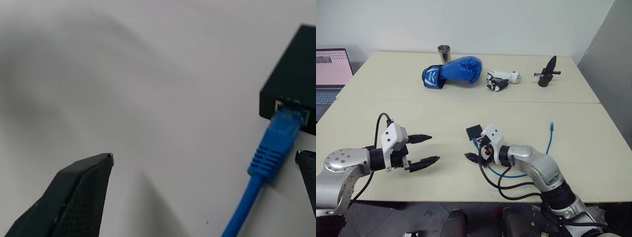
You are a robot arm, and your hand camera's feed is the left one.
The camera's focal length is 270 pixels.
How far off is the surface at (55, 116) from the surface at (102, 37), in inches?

3.0 inches

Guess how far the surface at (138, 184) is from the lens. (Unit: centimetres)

12.4 centimetres

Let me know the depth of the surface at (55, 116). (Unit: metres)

0.173 metres

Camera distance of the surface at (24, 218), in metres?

0.063 metres

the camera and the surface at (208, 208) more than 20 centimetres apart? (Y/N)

N

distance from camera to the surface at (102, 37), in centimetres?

21.5 centimetres

